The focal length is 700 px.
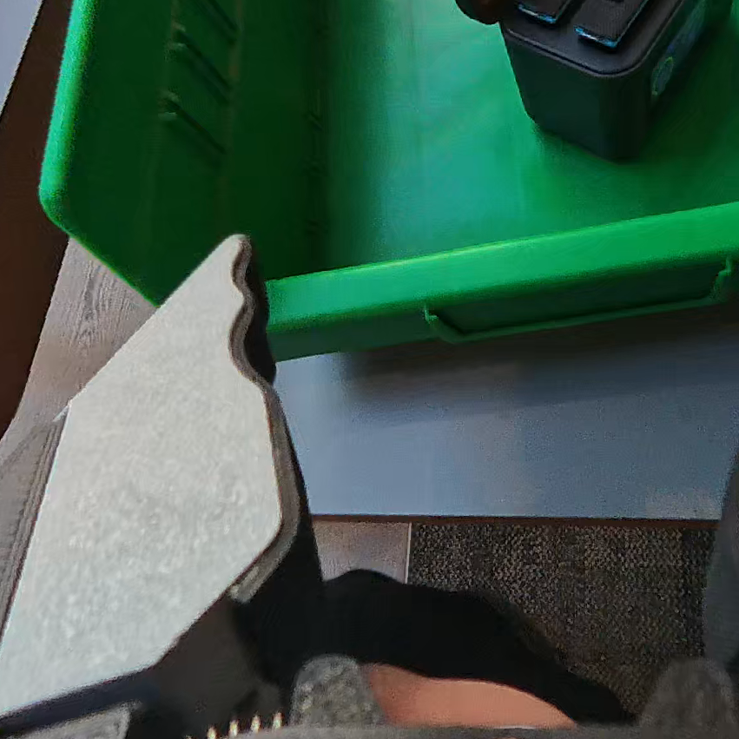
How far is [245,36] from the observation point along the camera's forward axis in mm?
233

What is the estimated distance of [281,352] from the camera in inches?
8.30

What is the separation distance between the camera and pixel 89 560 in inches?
3.14

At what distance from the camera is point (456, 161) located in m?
0.244

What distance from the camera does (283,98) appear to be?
0.250m
